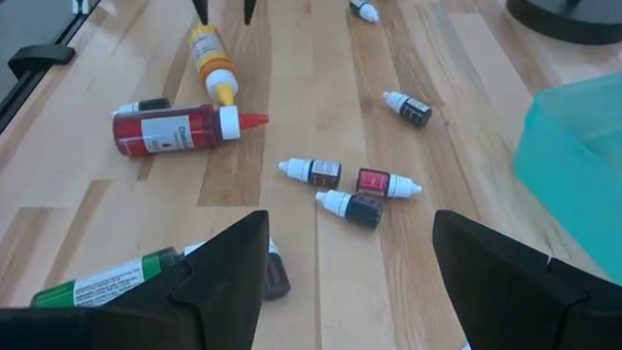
If the dark food coloring bottle at [413, 110] and the green-labelled bottle at [93, 291] were packed into a tray keeping their left-to-right order from the photo, which end would the green-labelled bottle at [93, 291] go in, right or left?

left

If a waterline drawn on the image rose steadily from its bottom edge, which of the dark food coloring bottle at [413, 110] or the green-labelled bottle at [93, 291] would it reach first?

the green-labelled bottle

If the green-labelled bottle at [93, 291] and the dark food coloring bottle at [413, 110] were lined up directly in front of the lens without changing how far each is from it, which would be at least partly hidden, the dark food coloring bottle at [413, 110] or the green-labelled bottle at [93, 291]?

the dark food coloring bottle

Rebuilding this photo as paper cutout layers, should the dark food coloring bottle at [413, 110] be placed in front of the green-labelled bottle at [93, 291]?

no

From the camera's view, which side of the green-labelled bottle at [93, 291] faces away from the dark food coloring bottle at [413, 110], left or right, so a sideways reach there won't hit the dark food coloring bottle at [413, 110]?

left

